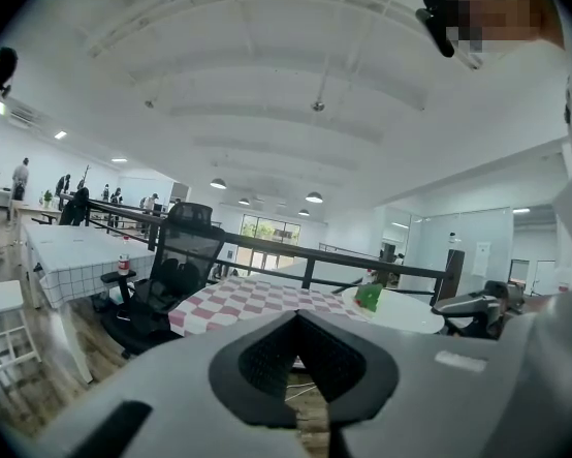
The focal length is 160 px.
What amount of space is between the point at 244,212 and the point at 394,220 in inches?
228.54

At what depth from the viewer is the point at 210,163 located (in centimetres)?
527.5

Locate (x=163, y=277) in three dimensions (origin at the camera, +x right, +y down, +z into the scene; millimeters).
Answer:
(-891, 341, 946)

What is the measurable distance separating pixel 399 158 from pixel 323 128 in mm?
1860

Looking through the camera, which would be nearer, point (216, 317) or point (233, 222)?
point (216, 317)

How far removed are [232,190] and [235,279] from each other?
623.8cm

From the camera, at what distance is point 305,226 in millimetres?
6307

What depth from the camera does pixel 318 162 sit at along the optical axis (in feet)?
14.924

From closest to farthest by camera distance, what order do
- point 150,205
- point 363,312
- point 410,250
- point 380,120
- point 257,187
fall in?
point 363,312
point 380,120
point 410,250
point 150,205
point 257,187

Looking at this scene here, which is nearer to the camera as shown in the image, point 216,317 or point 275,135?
point 216,317

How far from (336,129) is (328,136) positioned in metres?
0.281

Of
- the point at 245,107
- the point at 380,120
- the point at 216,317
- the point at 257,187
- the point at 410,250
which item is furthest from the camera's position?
the point at 257,187

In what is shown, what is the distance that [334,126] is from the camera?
3271 mm

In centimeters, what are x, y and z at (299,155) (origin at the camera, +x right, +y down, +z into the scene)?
(40.6, -220.4, 447.1)

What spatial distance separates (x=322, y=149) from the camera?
159.23 inches

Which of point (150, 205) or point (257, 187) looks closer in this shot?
point (150, 205)

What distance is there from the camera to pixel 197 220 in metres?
1.054

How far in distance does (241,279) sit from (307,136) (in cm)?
394.5

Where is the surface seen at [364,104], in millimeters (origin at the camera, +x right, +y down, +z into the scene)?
(1548, -2514, 2489)

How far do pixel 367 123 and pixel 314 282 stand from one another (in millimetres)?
3625

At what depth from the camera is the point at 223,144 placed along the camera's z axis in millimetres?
4448

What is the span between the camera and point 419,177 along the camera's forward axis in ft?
6.854

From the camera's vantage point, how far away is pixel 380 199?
10.902 ft
